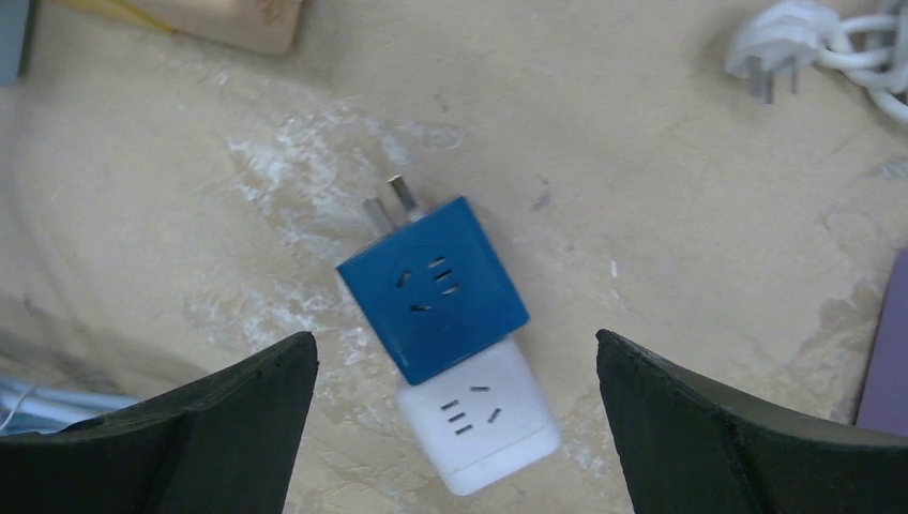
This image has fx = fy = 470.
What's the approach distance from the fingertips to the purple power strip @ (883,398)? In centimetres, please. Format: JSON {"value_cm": 3.4}
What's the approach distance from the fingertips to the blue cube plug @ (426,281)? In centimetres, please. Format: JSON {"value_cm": 3.9}
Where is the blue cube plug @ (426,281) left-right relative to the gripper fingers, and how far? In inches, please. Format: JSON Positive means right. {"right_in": -0.5}
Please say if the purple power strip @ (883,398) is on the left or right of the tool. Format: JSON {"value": "right"}
